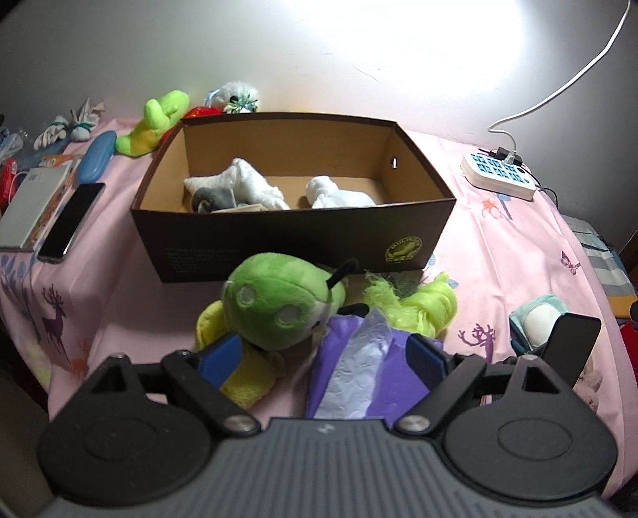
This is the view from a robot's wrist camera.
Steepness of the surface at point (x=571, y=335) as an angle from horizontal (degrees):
53
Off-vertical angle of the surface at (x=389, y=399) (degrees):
80
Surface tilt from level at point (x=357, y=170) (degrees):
87
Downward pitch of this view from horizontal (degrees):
49
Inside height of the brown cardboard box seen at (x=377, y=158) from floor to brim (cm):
11.0
